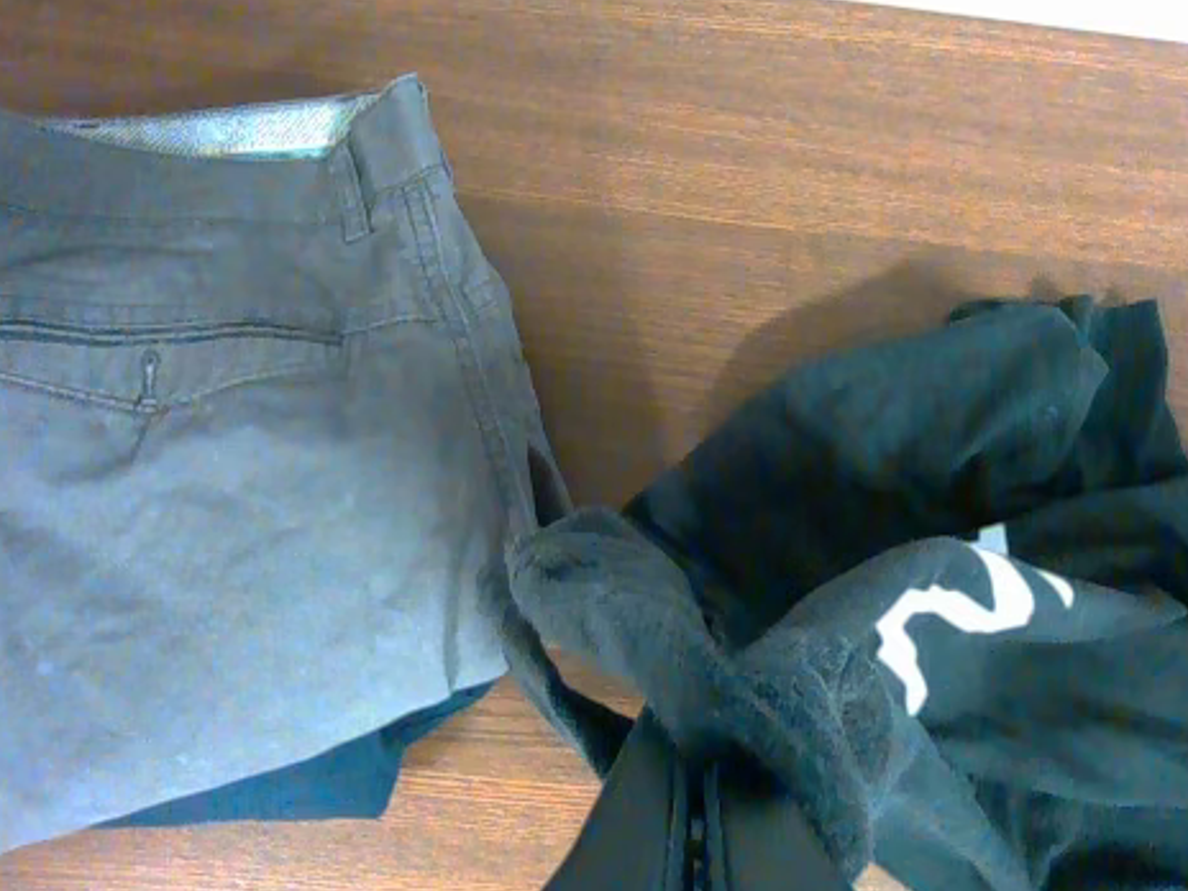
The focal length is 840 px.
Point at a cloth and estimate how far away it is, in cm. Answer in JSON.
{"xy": [218, 451], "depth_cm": 29.6}
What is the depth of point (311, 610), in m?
0.29
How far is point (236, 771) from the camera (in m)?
0.30
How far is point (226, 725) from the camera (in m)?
0.29
